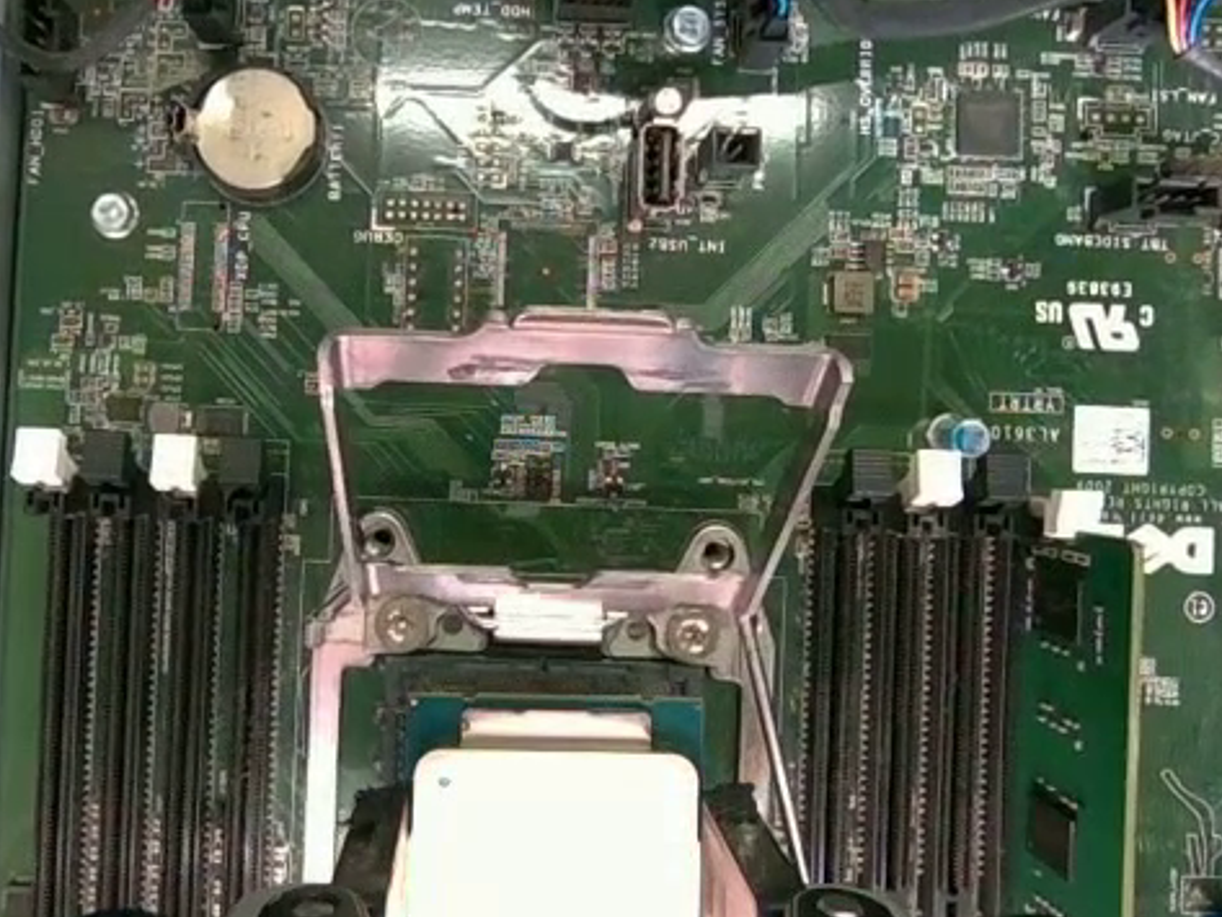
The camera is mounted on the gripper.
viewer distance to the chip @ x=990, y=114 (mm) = 172
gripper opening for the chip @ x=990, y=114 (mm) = 11
